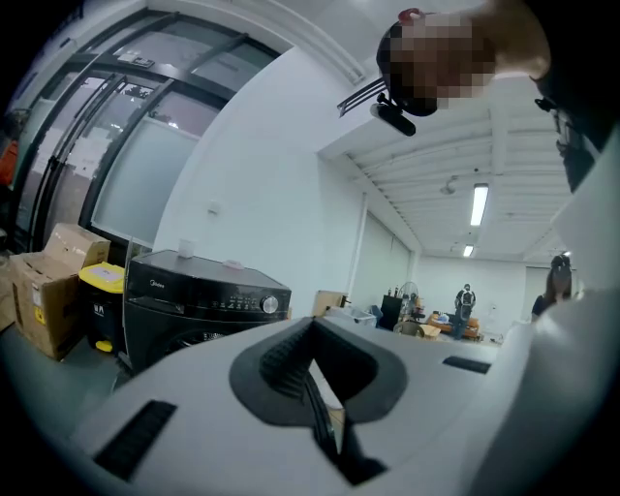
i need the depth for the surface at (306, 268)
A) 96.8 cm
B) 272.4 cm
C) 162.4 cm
C)
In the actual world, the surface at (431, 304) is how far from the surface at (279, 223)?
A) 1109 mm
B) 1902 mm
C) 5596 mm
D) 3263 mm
C)
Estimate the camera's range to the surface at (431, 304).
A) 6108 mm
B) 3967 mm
B)
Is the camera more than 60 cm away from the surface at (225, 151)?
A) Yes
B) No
A)
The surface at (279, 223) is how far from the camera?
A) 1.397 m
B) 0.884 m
A)
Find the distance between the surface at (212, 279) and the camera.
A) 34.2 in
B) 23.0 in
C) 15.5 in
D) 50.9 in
C)
